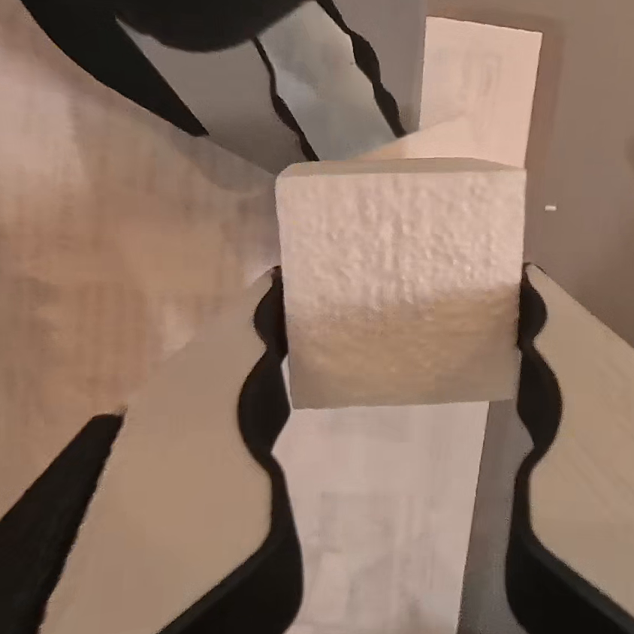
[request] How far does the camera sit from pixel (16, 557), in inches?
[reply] Roughly 2.9 in.
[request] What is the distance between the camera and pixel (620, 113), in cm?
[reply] The camera is 21.8 cm from pixel (620, 113).
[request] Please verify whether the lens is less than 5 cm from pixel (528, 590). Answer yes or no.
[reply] No.
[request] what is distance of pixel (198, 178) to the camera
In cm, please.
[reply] 23.4 cm or so.
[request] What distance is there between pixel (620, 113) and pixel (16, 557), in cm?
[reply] approx 23.3 cm
